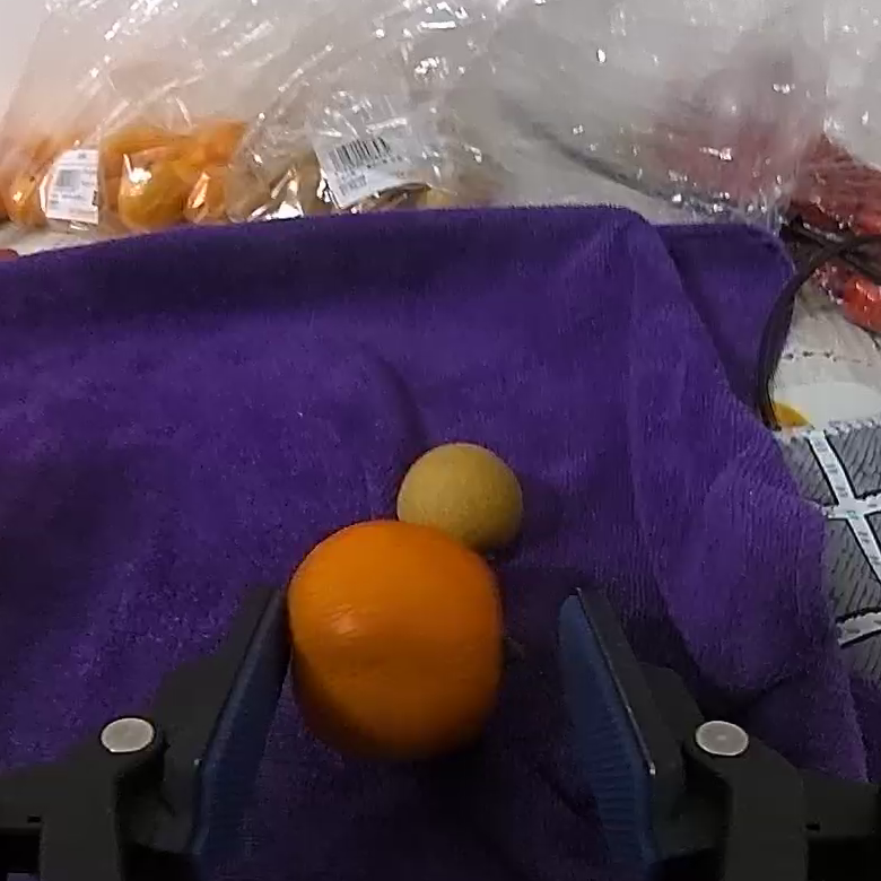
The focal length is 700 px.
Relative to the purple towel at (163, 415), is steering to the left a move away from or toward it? toward
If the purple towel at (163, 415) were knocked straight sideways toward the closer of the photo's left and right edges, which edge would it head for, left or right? left
